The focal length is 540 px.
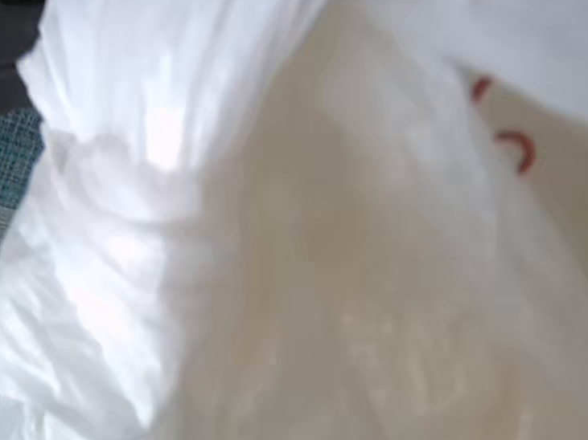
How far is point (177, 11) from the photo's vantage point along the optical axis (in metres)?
0.058

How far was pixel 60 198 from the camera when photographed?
0.226 ft

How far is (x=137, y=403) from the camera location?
0.064 metres

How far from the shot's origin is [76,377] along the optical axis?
0.066 metres

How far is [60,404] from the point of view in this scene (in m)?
0.067

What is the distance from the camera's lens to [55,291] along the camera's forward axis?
0.068m

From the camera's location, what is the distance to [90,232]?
6.3 cm

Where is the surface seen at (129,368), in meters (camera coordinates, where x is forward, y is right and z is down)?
(0.063, -0.020, 0.017)

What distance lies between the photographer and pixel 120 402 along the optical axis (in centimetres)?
6.5

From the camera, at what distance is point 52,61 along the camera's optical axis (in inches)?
3.17

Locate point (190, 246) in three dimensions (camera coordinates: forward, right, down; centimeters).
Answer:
(5.9, -1.2, 0.3)

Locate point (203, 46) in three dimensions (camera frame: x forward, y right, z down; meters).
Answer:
(0.056, -0.009, -0.016)
